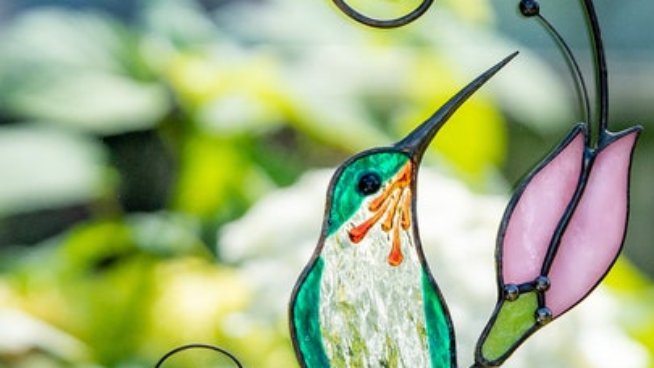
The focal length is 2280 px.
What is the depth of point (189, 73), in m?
1.178
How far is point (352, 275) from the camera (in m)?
0.764
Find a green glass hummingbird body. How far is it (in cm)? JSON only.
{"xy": [386, 320], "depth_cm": 76.7}
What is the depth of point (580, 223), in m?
0.762
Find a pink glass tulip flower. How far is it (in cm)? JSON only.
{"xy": [557, 238], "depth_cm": 75.8}
